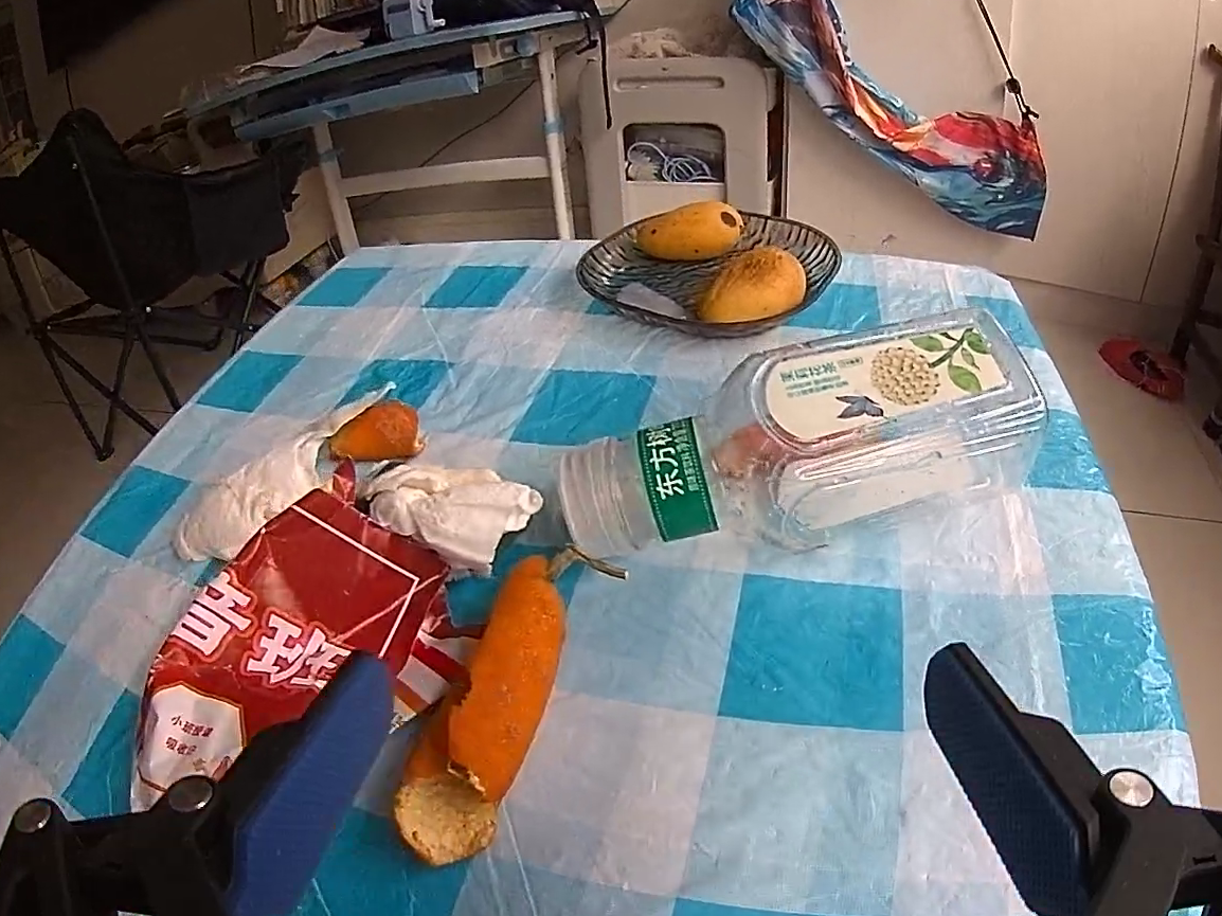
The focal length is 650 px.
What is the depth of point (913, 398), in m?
0.188
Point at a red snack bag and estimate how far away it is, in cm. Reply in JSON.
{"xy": [319, 588], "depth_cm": 18.4}
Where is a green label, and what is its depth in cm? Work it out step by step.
Position in the image: (671, 468)
Edge pixels: (661, 425), (688, 536)
Span in pixels = √((688 - 661)² + (536 - 425)²) = 114 px
True span ≈ 3.7 cm
Distance from the camera = focal length · true span / span in pixels = 650 · 3.7 / 114 = 21.1 cm
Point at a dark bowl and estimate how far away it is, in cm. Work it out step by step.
Position in the image: (613, 263)
Edge pixels: (589, 293), (840, 260)
Span in pixels = √((840 - 589)² + (293 - 260)²) = 253 px
True span ≈ 14.8 cm
Distance from the camera = focal length · true span / span in pixels = 650 · 14.8 / 253 = 38.0 cm
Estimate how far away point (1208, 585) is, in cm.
68.7
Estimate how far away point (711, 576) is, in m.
0.221
